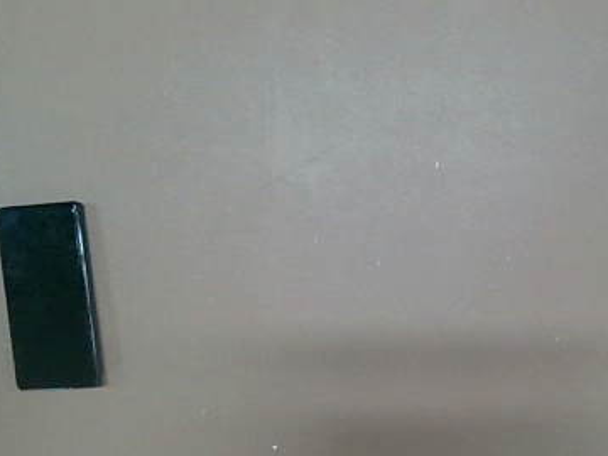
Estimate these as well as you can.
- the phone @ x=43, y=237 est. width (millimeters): 75
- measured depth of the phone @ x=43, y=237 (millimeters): 544
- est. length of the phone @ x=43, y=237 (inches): 6.2
